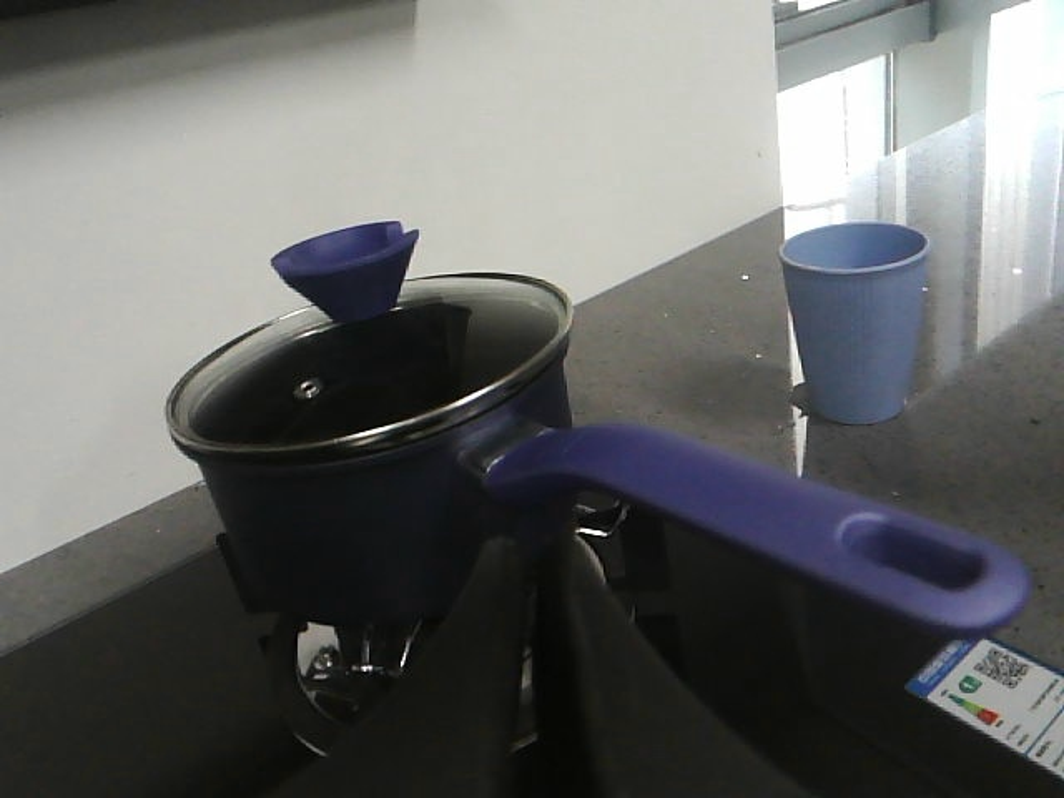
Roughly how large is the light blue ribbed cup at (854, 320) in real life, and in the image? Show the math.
Real size ≈ 12.5 cm
Edges: (854, 223), (854, 423)
Size in pixels = 423 − 223 = 200 px
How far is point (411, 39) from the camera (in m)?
0.589
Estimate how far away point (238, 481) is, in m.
0.289
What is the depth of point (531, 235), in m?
0.704
